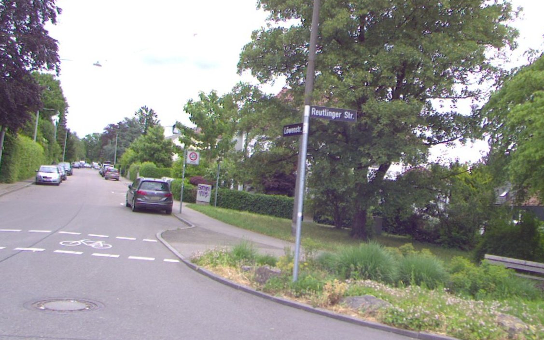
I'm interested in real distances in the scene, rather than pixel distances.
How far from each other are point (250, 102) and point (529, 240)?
14.4 metres

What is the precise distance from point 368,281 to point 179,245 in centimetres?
569

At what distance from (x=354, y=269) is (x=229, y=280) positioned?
7.28 ft

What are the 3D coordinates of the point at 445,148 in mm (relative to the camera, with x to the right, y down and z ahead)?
(7826, -926, 20949)

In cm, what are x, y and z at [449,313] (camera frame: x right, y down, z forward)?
(250, 193, 636)

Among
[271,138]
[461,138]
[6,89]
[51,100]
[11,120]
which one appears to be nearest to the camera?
[461,138]

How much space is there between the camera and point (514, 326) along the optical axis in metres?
6.03

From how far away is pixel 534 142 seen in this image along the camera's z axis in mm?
10809

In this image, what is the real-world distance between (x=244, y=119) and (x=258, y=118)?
110cm

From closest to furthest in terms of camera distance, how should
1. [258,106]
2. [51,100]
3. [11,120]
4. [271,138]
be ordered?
[271,138]
[258,106]
[11,120]
[51,100]

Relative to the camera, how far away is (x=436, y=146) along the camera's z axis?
67.2ft

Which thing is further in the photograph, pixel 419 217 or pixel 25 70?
pixel 25 70

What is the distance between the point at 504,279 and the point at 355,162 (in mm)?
9797

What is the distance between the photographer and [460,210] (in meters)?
25.8

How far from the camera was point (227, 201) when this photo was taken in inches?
1305

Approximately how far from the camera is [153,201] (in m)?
22.2

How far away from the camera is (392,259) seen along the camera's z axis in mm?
9400

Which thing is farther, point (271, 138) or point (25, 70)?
point (25, 70)

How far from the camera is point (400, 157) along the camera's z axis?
1666cm

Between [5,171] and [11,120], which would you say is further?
[5,171]

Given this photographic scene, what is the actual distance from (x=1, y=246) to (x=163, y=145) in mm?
67195

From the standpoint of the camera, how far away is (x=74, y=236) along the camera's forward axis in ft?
41.6

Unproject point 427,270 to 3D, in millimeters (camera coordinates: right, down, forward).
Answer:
(3199, 1971, 9370)
